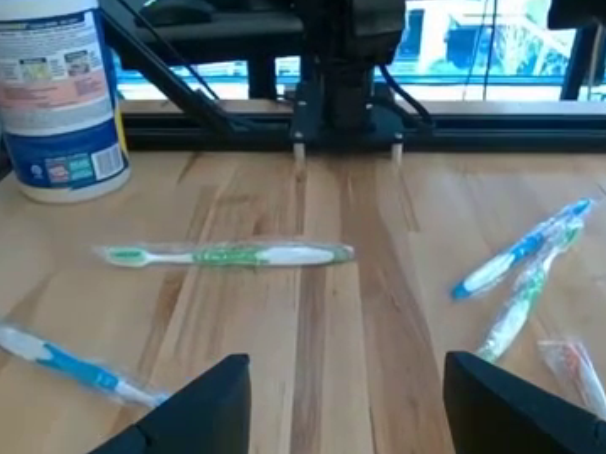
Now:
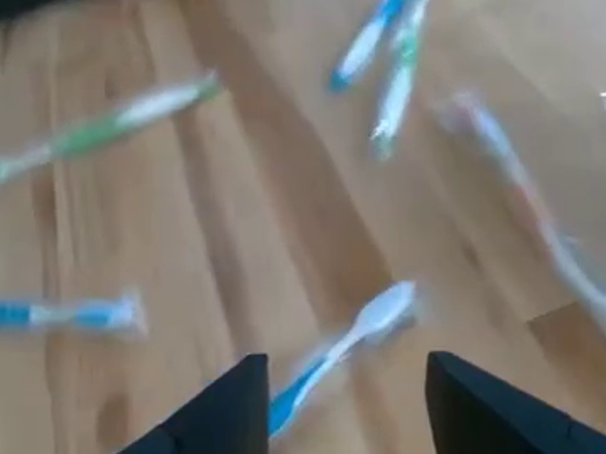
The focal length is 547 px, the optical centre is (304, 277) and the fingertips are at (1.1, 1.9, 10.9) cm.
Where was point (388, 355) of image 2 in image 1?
out of view
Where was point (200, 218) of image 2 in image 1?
[297, 359]
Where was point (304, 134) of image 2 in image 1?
[415, 324]
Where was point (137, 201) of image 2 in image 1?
[247, 324]
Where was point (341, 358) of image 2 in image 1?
out of view
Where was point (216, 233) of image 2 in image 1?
[307, 378]
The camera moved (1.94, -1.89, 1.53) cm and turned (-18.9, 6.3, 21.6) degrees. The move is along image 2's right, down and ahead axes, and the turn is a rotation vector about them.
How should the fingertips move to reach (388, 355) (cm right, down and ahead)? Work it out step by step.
Same point in image 1: out of view, so can't triangulate
Depth by eye ~ 25.0 cm
Right of the camera = (x - centre x) * depth / focal length = (388 - 304) * 25.0 / 547 = 3.8 cm
Down from the camera = (y - centre y) * depth / focal length = (355 - 277) * 25.0 / 547 = 3.6 cm
Offset = (right, down, depth) - fingertips = (3.8, 3.6, 25.0) - (1.1, 1.9, 10.9) = (2.7, 1.7, 14.1) cm
Between the fingers? no
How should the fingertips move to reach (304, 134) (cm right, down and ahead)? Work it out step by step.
Same point in image 1: (415, 324)
Lens distortion: small
With the camera's turn undone = (415, 324) rotated by (18.9, -6.3, -21.6) degrees = (333, 111)
Shift in x = 333 - 304 = 29 px
Pixels from centre = 333 - 304 = 29 px
Depth = (focal length * move right - pixels from centre * move ahead) / shift = (547 * 1.94 - 29 * 1.53) / 29 = (1061.18 - 44.37) / 29 = 1016.81 / 29 = 35.1 cm
Right of the camera = (x - centre x) * depth / focal length = (304 - 304) * 35.1 / 547 = 0.0 cm
Down from the camera = (y - centre y) * depth / focal length = (134 - 277) * 35.1 / 547 = -9.2 cm
Offset = (right, down, depth) - fingertips = (0.0, -9.2, 35.1) - (1.1, 1.9, 10.9) = (-1.1, -11.1, 24.2) cm
Between the fingers? no
